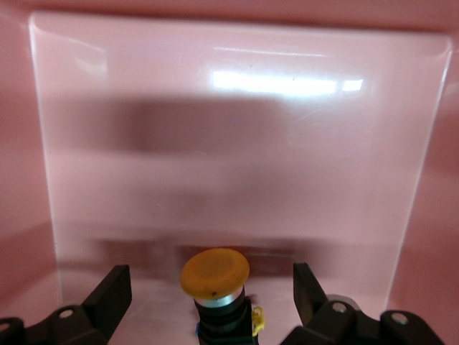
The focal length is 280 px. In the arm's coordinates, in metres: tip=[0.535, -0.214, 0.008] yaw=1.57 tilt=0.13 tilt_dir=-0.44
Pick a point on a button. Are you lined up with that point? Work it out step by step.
Button: at (216, 272)
Where the gripper would land: (213, 274)
Gap right in the picture ~ 0.002 m
Gap up in the picture ~ 0.004 m
Picture right, in the arm's axes = (cos(yaw), sin(yaw)) = (cos(1.57), sin(1.57)) = (0.001, 1.000)
Picture up, in the arm's axes = (-sin(yaw), cos(yaw)) = (-1.000, 0.001)
Move = gap right * picture right + gap up * picture up = 0.002 * (0.001, 1.000) + 0.004 * (-1.000, 0.001) = (-0.004, 0.002) m
New position = tip + move = (0.535, -0.214) + (-0.004, 0.002) = (0.531, -0.212) m
Distance to move = sqrt((-0.004)**2 + 0.002**2) = 0.004 m
Lined up (within 0.02 m)? 0.004 < 0.02, so yes
